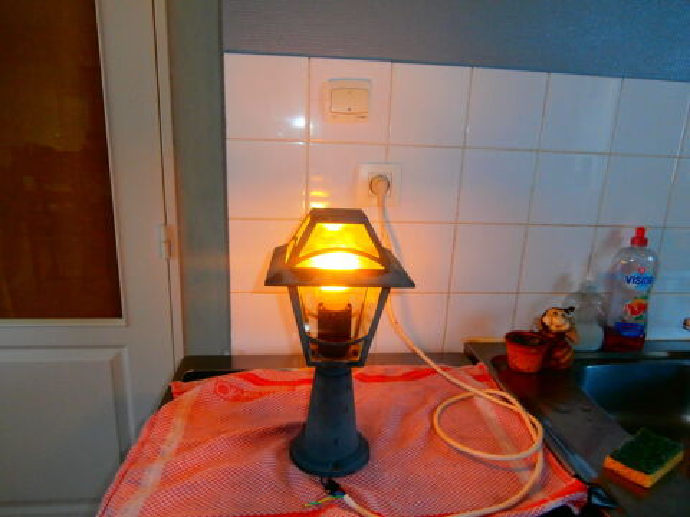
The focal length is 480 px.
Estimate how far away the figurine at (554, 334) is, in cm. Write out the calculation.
Endpoints: (553, 306), (561, 369)
Real size ≈ 12.6 cm
Apparent size = sqrt((561 - 553)^2 + (369 - 306)^2) = 64 px
Distance from the camera = focal length * real size / apparent size = 480 * 12.6 / 64 = 94.5 cm
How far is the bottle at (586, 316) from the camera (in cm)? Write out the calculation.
Endpoints: (585, 280), (591, 352)
Real size ≈ 15.1 cm
Apparent size = sqrt((591 - 585)^2 + (352 - 280)^2) = 72 px
Distance from the camera = focal length * real size / apparent size = 480 * 15.1 / 72 = 100.7 cm
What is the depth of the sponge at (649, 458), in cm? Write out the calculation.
Endpoints: (603, 466), (684, 449)
Real size ≈ 11.7 cm
Apparent size = sqrt((684 - 603)^2 + (466 - 449)^2) = 83 px
Distance from the camera = focal length * real size / apparent size = 480 * 11.7 / 83 = 67.7 cm
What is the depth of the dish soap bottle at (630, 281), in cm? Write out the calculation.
Endpoints: (640, 226), (618, 352)
Real size ≈ 26.8 cm
Apparent size = sqrt((640 - 618)^2 + (352 - 226)^2) = 128 px
Distance from the camera = focal length * real size / apparent size = 480 * 26.8 / 128 = 100.5 cm
